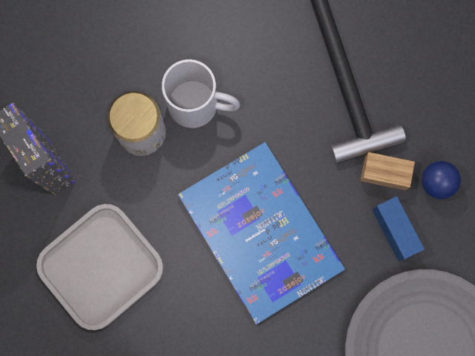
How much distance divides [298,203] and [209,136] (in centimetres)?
17.2

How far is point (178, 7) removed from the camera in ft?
4.315

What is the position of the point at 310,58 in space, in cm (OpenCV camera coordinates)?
(11.3, -18.6, 130.2)

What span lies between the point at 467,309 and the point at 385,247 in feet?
0.489

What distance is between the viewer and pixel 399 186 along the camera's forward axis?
1248mm

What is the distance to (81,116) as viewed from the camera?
1287 millimetres

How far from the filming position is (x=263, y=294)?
1227 mm

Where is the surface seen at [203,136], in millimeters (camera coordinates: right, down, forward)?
(-52, -63, 1282)

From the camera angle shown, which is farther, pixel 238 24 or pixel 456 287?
pixel 238 24

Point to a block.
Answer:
(387, 171)

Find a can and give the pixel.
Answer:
(136, 123)

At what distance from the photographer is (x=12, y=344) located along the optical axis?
1.232 meters

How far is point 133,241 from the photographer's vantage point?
4.112 ft

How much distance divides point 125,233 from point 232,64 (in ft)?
1.010

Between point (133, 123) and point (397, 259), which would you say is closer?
point (133, 123)

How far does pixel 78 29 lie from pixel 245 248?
43.0 cm

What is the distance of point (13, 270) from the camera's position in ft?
4.098

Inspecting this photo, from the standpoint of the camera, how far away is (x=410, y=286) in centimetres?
123.3
